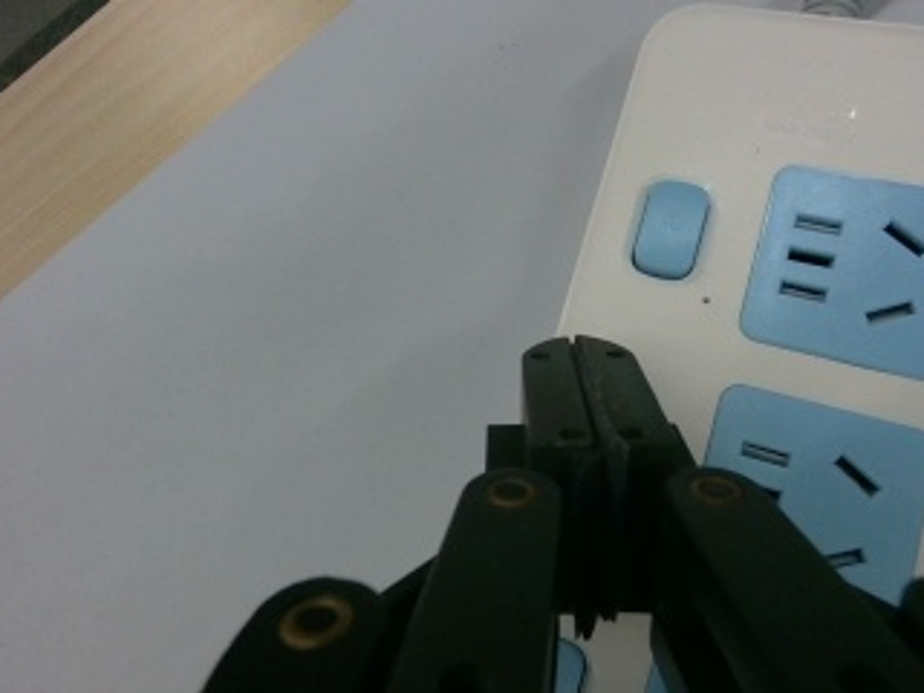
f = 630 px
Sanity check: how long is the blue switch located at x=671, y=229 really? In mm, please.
About 18 mm
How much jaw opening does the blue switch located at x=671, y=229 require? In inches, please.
About 0.5 in
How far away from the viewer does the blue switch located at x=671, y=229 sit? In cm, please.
About 11.7 cm
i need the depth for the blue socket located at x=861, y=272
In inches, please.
About 4.3 in
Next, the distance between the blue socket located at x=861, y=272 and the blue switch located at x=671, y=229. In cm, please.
About 3.4 cm
